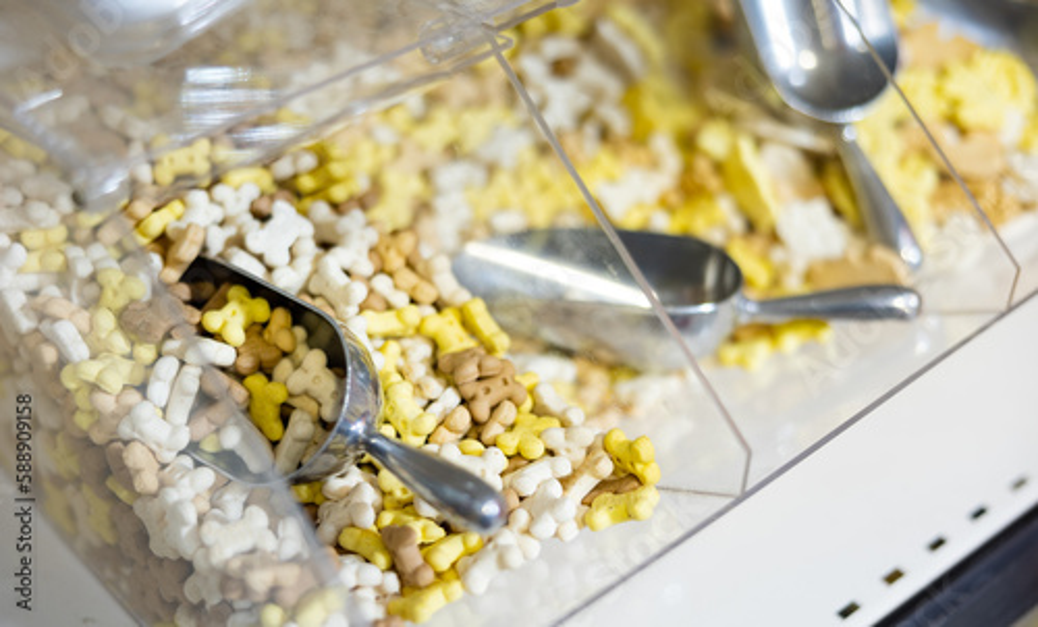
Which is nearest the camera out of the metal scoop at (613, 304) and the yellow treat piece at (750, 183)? The metal scoop sits closer.
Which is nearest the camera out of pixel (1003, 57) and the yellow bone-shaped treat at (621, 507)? The yellow bone-shaped treat at (621, 507) sits closer.
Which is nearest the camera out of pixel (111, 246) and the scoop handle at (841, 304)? Pixel (111, 246) sits closer.
